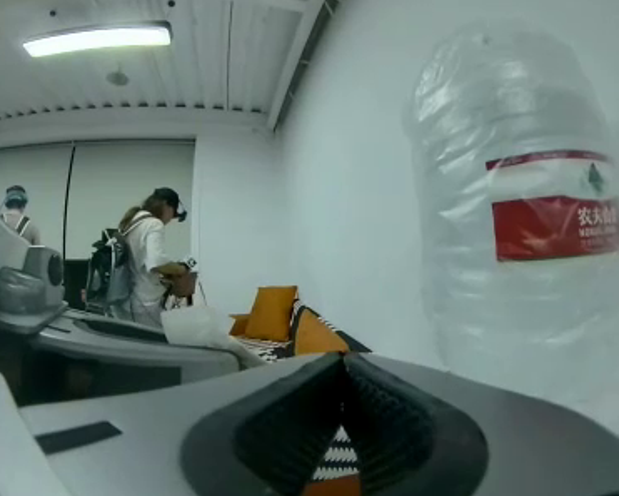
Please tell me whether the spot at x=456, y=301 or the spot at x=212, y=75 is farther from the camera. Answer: spot at x=212, y=75
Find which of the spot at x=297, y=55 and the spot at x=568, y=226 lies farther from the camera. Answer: spot at x=297, y=55
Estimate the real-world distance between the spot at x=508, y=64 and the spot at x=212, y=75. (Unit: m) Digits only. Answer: 2.90
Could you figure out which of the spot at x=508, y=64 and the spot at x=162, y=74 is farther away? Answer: spot at x=162, y=74
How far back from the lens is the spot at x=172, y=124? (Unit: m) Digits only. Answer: 2.81
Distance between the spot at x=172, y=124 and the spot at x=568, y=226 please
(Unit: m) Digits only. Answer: 3.63
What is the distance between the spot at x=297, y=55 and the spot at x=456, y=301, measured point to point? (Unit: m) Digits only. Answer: 2.28
